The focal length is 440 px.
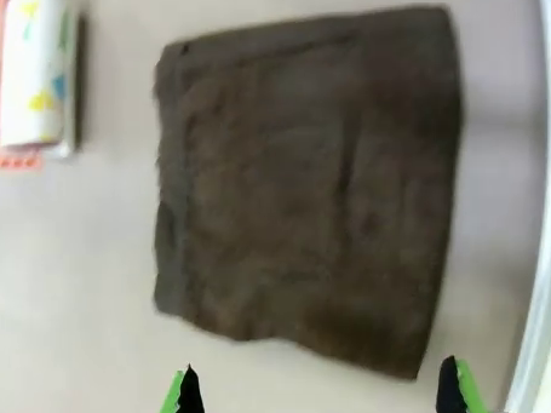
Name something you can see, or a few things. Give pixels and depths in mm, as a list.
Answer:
- cloth (310, 176): 203 mm

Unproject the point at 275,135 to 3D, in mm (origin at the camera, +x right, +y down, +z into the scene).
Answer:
(0, -34, 209)

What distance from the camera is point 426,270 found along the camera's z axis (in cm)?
18.3

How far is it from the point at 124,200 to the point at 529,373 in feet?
0.806

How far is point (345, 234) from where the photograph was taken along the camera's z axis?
0.649 feet

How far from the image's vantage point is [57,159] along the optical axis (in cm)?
30.6

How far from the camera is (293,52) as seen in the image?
0.200 meters

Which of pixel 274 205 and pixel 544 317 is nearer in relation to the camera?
pixel 544 317

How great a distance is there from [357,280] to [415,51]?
4.08 inches

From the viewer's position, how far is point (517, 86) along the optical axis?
0.523 ft

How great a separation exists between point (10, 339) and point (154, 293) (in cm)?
25.5

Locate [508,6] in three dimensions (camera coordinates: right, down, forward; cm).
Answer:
(9.9, -8.5, 15.6)

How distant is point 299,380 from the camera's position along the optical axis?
0.224 metres

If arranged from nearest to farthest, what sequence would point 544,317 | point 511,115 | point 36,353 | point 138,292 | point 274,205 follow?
point 544,317, point 511,115, point 274,205, point 138,292, point 36,353

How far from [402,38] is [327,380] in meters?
0.168

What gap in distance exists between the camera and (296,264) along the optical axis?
0.210 metres

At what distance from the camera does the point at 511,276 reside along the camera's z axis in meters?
0.168
